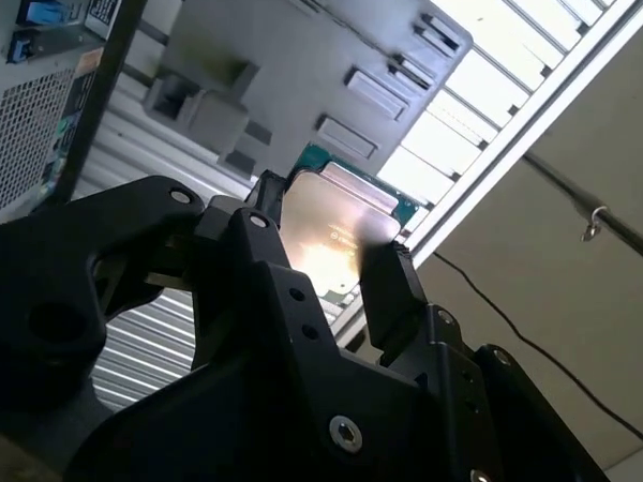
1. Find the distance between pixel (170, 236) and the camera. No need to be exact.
10 cm
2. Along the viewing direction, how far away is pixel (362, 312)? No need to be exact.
52 cm
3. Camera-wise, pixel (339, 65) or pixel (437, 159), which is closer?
pixel (339, 65)
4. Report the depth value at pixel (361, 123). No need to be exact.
39 cm
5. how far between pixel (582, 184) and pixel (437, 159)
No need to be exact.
120 cm
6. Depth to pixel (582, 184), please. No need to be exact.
137 cm
